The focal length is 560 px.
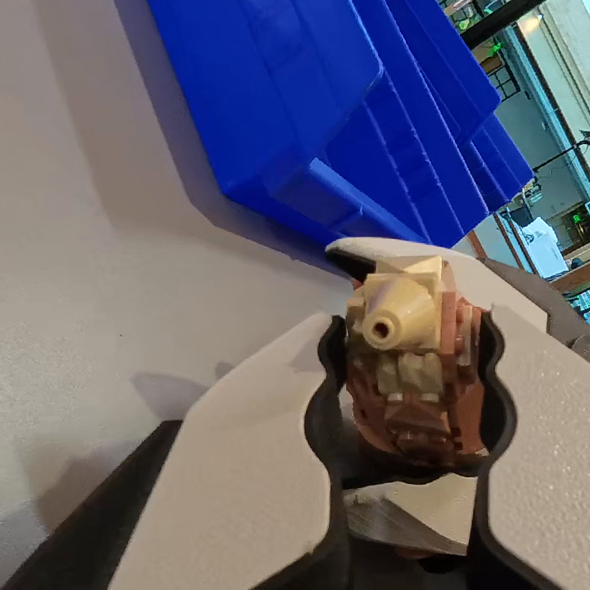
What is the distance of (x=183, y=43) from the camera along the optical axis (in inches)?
13.03

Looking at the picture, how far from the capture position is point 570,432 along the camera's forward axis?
3.16 inches

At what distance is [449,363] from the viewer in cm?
12.3

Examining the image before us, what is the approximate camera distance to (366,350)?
0.130 meters

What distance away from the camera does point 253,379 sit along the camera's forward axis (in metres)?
0.105

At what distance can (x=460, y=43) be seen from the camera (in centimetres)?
64.9

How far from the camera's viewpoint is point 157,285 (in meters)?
0.225

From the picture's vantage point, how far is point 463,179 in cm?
43.4

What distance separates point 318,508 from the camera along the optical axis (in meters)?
0.075
